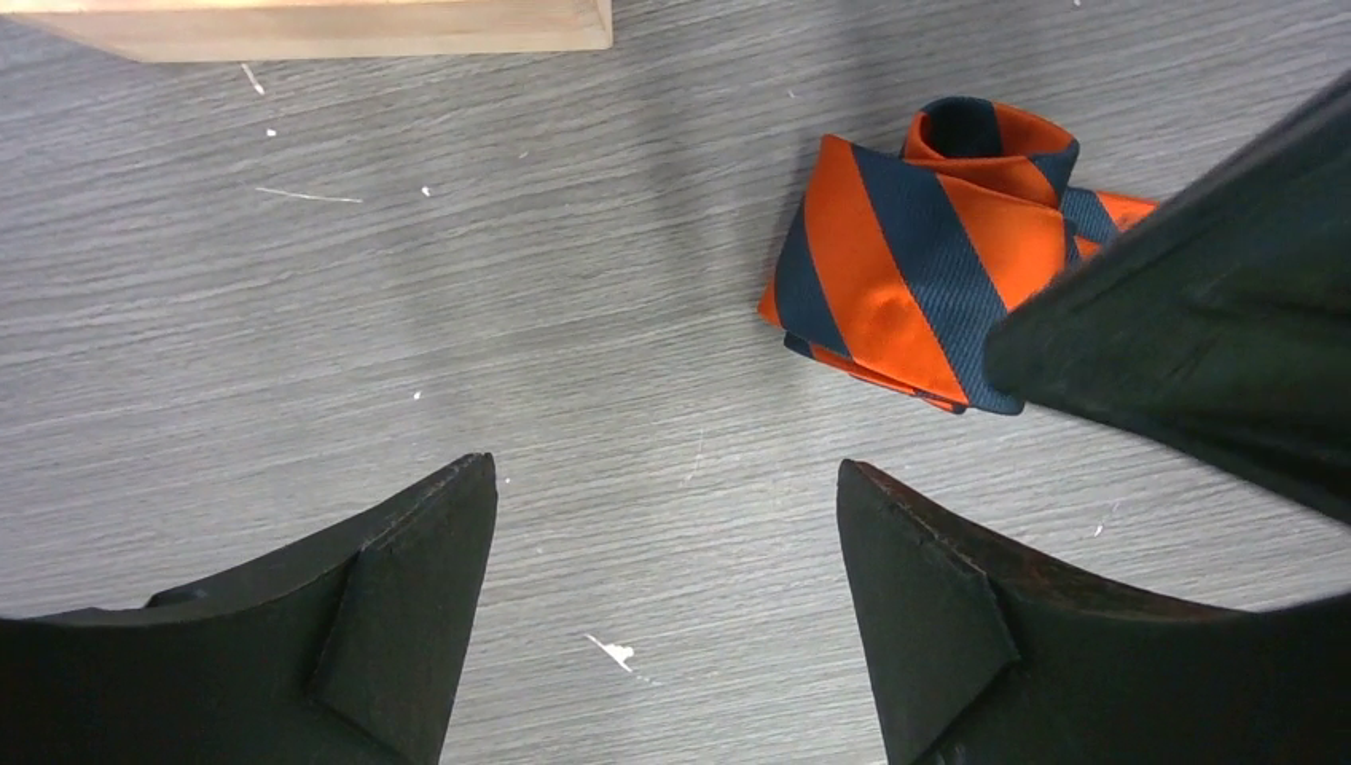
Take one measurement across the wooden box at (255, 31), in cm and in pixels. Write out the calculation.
True size ≈ 15.9 cm
Opposite edges: (51, 31), (610, 31)
Size in pixels = 610 − 51 = 559 px
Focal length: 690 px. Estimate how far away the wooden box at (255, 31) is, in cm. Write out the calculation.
Depth = focal length × true size / size in pixels = 690 × 15.9 / 559 = 19.6 cm
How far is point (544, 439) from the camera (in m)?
0.26
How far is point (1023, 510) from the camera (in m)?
0.26
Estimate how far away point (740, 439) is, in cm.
25.5
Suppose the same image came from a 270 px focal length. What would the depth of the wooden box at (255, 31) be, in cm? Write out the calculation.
Depth = focal length × true size / size in pixels = 270 × 15.9 / 559 = 7.7 cm
